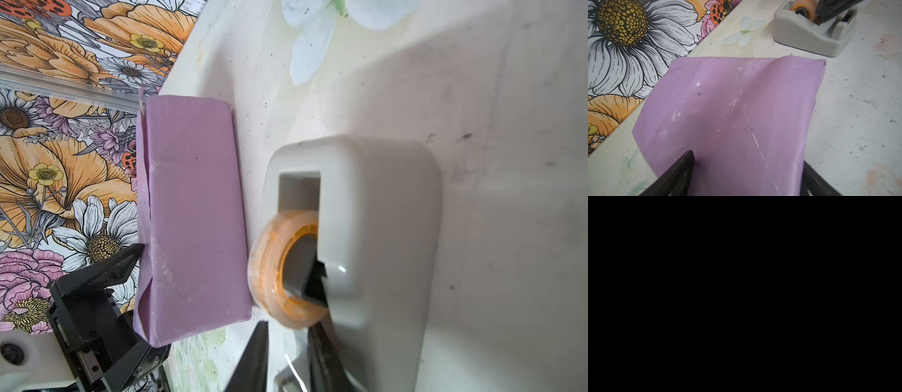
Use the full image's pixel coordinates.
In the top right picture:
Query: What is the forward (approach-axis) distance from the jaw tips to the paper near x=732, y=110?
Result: 0.022 m
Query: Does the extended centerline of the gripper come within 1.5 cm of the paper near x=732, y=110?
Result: no
